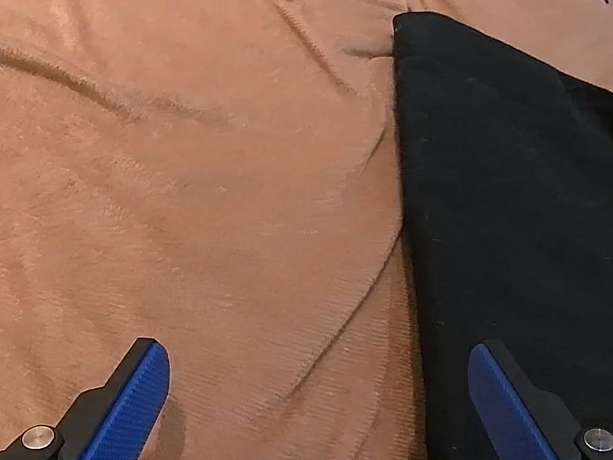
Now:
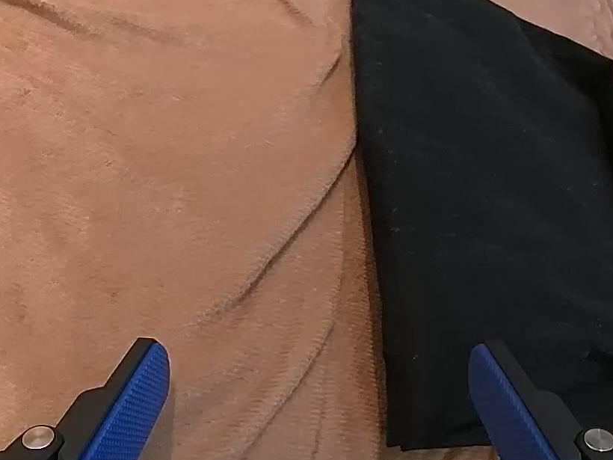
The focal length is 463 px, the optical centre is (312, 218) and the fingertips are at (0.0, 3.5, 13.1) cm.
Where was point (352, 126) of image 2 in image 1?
[398, 208]
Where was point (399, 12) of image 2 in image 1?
[443, 78]
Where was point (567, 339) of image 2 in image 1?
[603, 411]
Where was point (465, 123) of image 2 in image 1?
[509, 195]
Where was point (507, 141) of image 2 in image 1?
[550, 211]
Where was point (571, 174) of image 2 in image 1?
[610, 237]
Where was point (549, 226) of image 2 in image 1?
[588, 296]
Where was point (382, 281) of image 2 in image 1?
[425, 365]
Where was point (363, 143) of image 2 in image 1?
[409, 224]
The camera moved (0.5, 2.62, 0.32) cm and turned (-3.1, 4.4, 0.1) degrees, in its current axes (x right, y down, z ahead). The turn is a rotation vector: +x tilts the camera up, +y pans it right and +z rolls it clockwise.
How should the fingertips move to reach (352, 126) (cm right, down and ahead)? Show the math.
Same point in image 1: (398, 208)
Lens distortion: small
With the camera's turn undone = (398, 208) rotated by (3.1, -4.4, -0.1) degrees = (362, 183)
Disparity in y = 183 - 126 = 57 px
Pixels from centre = 183 - 218 = -35 px
Depth = (focal length * move down - pixels from centre * move ahead) / disparity = (463 * 2.62 - (-35) * 0.32) / 57 = (1213.06 - (-11.2)) / 57 = 1224.26 / 57 = 21.5 cm
Right of the camera = (x - centre x) * depth / focal length = (352 - 312) * 21.5 / 463 = 1.9 cm
Down from the camera = (y - centre y) * depth / focal length = (126 - 218) * 21.5 / 463 = -4.3 cm
From the fingertips = (right, down, depth) - fingertips = (1.9, -4.3, 21.5) - (0.0, 3.5, 13.1) = (1.9, -7.8, 8.4) cm
Would closing now pinch that exact spot? no
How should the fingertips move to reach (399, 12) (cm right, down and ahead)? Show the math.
Same point in image 1: (443, 78)
Lens distortion: too large to triangulate
Estimated depth ~ 25.1 cm
Right of the camera ~ 5.2 cm
Down from the camera ~ -12.2 cm
From the fingertips = (right, down, depth) - fingertips = (5.2, -12.2, 25.1) - (0.0, 3.5, 13.1) = (5.2, -15.7, 12.0) cm
Would closing now pinch that exact spot? no
